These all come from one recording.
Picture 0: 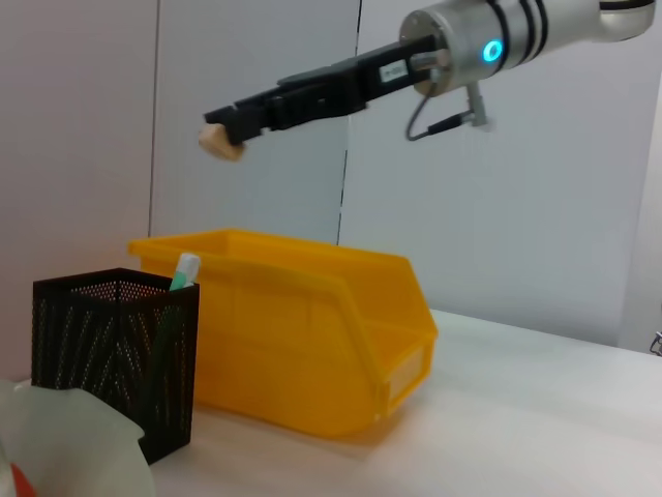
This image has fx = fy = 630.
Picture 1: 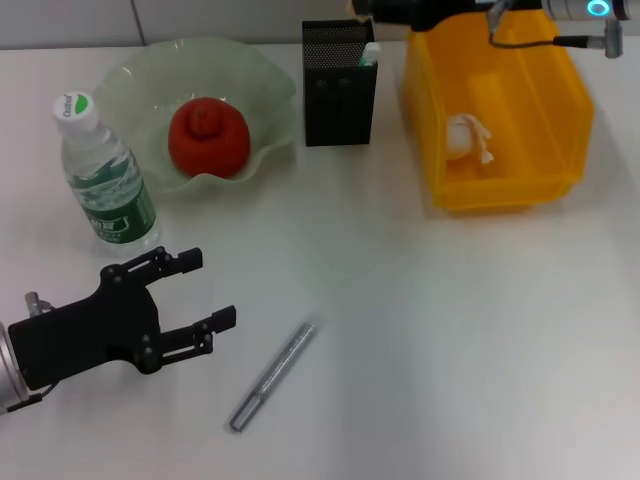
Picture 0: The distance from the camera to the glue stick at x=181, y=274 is 0.401 meters.
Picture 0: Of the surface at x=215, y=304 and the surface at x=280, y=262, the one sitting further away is the surface at x=280, y=262.
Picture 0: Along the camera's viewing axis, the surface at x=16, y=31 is 0.453 meters out.
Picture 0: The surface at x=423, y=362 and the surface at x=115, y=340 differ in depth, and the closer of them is the surface at x=115, y=340.
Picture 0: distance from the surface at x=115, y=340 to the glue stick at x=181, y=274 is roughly 0.061 meters
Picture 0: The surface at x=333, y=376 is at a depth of 0.433 meters.
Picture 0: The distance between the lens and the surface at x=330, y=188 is 0.932 meters.
